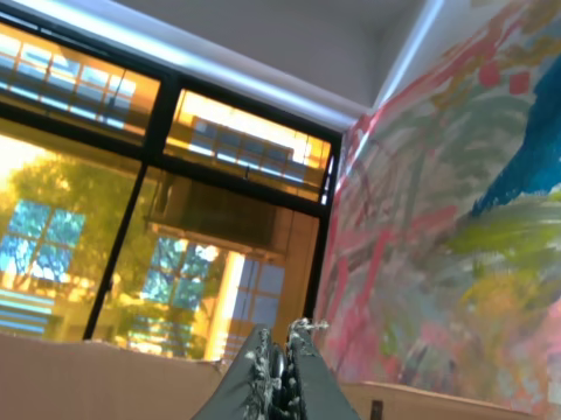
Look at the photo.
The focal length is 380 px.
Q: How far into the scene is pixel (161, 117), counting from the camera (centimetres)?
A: The camera is 223.6 cm from pixel (161, 117).
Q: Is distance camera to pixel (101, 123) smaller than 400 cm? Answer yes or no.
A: Yes.
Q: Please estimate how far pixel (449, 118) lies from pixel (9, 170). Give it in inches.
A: roughly 84.6 in
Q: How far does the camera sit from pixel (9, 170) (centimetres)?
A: Somewhere near 196.8 cm.
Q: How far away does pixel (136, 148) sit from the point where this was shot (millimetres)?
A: 2157 mm from the camera.
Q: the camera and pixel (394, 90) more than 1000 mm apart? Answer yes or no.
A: Yes.
